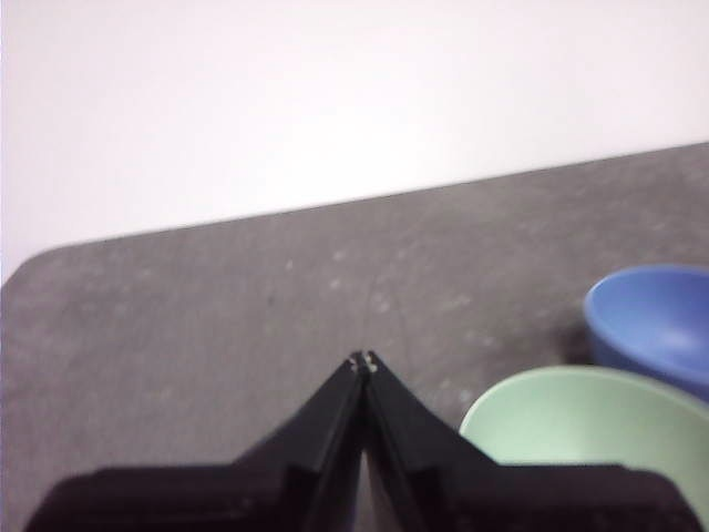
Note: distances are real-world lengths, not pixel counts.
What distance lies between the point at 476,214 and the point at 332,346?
0.352 meters

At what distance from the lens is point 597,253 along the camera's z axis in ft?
1.995

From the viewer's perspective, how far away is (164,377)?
47.9 cm

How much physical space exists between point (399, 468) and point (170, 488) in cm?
3.7

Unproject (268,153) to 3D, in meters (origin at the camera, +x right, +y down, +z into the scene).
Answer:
(-0.148, -0.178, 0.789)

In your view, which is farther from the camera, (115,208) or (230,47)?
(115,208)

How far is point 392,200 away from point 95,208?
461 millimetres

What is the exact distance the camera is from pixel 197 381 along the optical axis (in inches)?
18.40

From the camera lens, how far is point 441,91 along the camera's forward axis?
79.6 cm

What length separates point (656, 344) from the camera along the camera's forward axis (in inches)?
16.75

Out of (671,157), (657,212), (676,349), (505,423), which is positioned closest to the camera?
(505,423)

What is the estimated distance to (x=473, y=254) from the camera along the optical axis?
0.635 meters

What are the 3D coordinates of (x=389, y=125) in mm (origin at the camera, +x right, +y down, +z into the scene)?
(42, -226, 806)

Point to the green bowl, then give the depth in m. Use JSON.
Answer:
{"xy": [575, 421], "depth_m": 0.325}

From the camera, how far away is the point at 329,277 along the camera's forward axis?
24.37 inches

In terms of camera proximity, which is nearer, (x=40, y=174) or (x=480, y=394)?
(x=480, y=394)

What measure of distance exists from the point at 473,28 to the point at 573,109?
9.07 inches

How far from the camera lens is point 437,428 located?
0.090 meters
